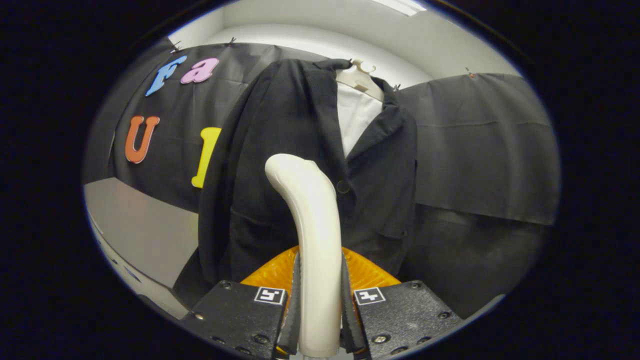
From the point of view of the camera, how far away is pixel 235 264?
183 mm

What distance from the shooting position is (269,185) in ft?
0.69

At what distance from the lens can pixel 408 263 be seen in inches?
21.24

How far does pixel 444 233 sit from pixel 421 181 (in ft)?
0.86

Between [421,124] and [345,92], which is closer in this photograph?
[345,92]

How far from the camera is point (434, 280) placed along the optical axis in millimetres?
391

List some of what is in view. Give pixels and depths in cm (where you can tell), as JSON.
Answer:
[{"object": "cream-white garment steamer", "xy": [312, 235], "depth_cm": 10.8}, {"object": "white shirt", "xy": [356, 117], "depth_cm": 27.2}, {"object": "dark jacket", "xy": [280, 127], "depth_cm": 21.8}, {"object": "pale hanger", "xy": [361, 75]}, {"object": "grey tabletop", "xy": [140, 230]}]

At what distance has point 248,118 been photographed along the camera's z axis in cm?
21.0

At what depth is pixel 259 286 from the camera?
0.07 metres

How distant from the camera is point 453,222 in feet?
1.37

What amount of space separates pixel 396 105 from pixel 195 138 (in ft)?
2.48

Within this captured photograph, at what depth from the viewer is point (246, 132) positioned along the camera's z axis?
21.0 centimetres

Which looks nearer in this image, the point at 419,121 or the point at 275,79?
the point at 275,79

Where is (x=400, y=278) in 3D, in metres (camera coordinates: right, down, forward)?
(0.344, 0.496, 0.540)

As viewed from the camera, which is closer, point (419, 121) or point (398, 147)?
point (398, 147)

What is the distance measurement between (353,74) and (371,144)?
22.1cm

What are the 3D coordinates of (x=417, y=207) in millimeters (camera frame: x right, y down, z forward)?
(384, 118, 579)

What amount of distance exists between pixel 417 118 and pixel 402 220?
634 mm
